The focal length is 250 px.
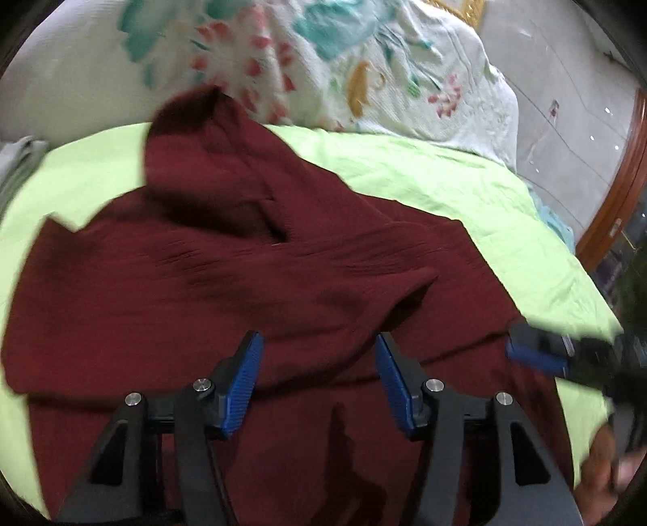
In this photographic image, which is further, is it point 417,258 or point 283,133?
point 283,133

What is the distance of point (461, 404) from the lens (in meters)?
0.06

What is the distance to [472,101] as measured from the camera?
459 mm

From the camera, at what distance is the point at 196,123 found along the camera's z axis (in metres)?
0.29

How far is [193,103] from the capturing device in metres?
0.27

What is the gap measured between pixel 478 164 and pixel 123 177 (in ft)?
2.42

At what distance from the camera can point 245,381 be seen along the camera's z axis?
0.09m

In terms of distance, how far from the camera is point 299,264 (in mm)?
192

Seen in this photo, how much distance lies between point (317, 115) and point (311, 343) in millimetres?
406

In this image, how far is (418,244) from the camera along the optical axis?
0.23 meters

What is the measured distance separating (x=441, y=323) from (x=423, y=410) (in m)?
0.13

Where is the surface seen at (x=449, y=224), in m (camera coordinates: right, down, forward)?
(0.160, -0.059, 0.277)

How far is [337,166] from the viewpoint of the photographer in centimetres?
32.5

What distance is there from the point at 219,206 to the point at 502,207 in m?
0.53

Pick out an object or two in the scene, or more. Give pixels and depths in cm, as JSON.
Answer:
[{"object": "maroon garment", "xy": [242, 283], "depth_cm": 16.7}, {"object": "bed", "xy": [464, 194], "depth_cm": 38.2}, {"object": "white floral quilt", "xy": [364, 73], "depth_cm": 36.3}]

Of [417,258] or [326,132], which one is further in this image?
[326,132]

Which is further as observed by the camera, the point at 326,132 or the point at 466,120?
the point at 466,120

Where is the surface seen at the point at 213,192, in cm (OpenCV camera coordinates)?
(-9.4, -7.1, 20.0)
